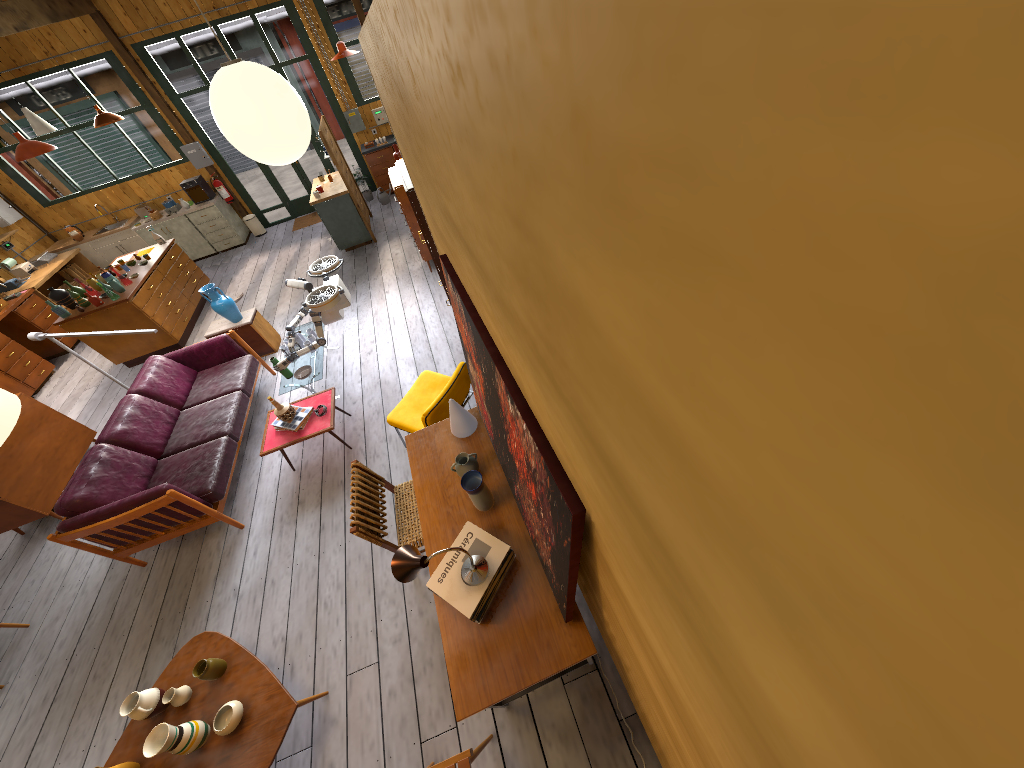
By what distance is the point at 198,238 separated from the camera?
22.668 ft

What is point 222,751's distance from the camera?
1726 mm

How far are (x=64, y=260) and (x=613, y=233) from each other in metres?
9.70

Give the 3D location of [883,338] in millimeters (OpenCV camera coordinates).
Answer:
(106, -13, 103)

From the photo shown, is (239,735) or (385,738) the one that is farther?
(385,738)

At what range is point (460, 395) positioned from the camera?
2.76 meters

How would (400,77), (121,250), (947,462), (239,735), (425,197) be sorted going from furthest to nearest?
(121,250) → (239,735) → (425,197) → (400,77) → (947,462)

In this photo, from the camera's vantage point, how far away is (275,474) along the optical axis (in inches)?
128.68

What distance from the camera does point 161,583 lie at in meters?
2.79

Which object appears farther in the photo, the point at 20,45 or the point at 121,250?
the point at 121,250

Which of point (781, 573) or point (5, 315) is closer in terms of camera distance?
point (781, 573)

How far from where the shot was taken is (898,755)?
6.54 inches

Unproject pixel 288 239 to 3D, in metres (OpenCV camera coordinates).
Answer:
(-4.325, -2.796, 7.020)

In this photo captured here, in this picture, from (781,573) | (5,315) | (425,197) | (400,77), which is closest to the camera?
(781,573)

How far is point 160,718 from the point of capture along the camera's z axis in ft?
6.12

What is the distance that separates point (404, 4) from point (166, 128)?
9.07 metres

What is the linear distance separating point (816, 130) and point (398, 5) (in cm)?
67.5

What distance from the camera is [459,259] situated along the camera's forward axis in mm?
1132

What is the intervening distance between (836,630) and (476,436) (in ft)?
6.69

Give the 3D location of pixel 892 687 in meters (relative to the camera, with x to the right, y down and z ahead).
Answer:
(0.160, 0.128, 0.153)

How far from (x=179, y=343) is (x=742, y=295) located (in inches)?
267.41

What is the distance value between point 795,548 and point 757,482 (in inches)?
1.33

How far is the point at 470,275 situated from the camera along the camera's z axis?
3.354 ft
